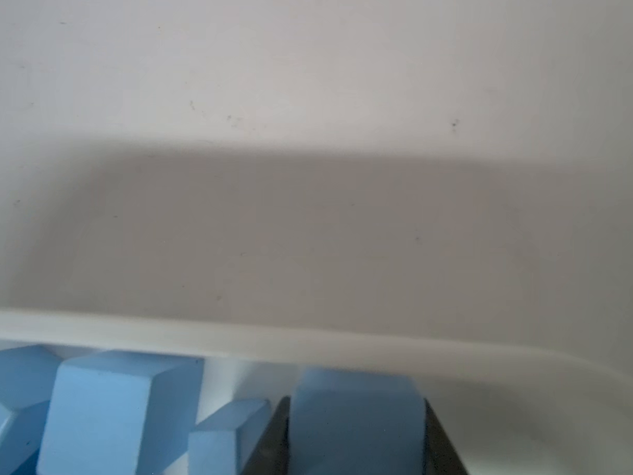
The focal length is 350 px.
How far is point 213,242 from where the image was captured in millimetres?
143

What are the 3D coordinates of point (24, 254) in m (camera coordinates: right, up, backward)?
(-0.119, -0.006, -0.159)

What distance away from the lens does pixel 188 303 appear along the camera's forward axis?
141 millimetres

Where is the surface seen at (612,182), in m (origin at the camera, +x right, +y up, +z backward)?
(0.109, 0.019, -0.117)

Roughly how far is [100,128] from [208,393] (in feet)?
0.38

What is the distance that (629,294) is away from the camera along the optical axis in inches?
4.40

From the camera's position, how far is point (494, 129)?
12.7cm

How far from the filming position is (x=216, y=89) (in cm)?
15.3

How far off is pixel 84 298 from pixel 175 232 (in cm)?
4.3

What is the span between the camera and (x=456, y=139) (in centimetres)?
13.0

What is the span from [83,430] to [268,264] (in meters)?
0.07

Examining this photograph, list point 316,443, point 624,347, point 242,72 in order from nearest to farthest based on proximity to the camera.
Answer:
point 316,443
point 624,347
point 242,72

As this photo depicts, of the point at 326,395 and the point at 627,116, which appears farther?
the point at 627,116

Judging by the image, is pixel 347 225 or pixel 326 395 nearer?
pixel 326 395

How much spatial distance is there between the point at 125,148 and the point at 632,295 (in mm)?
203

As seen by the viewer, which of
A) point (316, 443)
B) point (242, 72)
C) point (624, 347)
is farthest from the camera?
point (242, 72)

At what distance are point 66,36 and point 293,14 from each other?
0.356 feet

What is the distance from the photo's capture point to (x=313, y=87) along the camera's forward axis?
144 mm

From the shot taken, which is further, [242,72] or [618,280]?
[242,72]

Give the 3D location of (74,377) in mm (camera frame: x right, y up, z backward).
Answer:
(-70, -38, -114)

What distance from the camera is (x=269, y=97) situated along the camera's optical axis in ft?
0.48

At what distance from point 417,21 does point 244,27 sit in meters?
0.07

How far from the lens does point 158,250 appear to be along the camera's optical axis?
0.15 m
